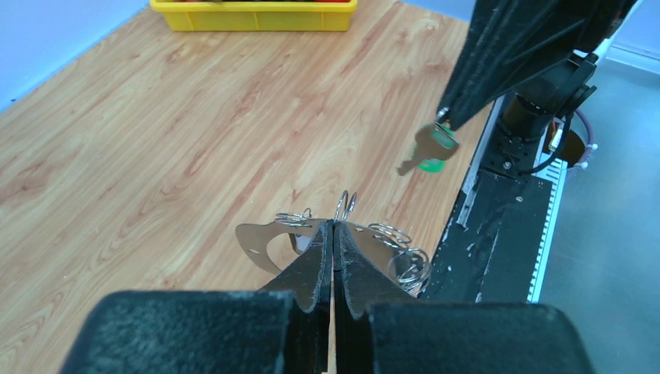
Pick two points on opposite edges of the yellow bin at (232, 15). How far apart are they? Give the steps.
Real size ≈ 34.4 cm
Opposite edges: (163, 15), (352, 15)
Apparent size = 352 - 163 = 189 px
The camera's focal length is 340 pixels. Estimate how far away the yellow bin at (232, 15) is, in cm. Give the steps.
Distance from the camera = focal length · real size / apparent size = 340 · 34.4 / 189 = 61.9 cm
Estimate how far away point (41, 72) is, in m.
0.58
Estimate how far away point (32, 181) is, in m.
0.48
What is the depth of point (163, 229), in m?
0.45
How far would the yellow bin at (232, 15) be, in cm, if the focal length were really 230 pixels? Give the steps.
Distance from the camera = focal length · real size / apparent size = 230 · 34.4 / 189 = 41.9 cm
